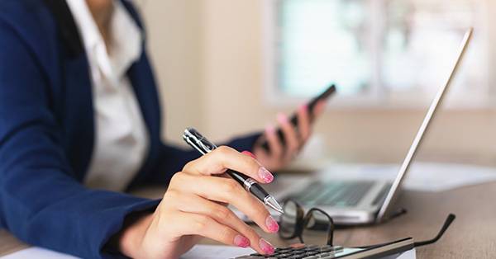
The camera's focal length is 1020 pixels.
The camera is separated from the laptop keyboard by 4.4ft.
Measured from the camera, the farther of the laptop located at [362, 191] and the pen located at [235, 175] is the laptop.
The eyeglasses located at [326, 223] has a depth from the camera of 3.7ft.
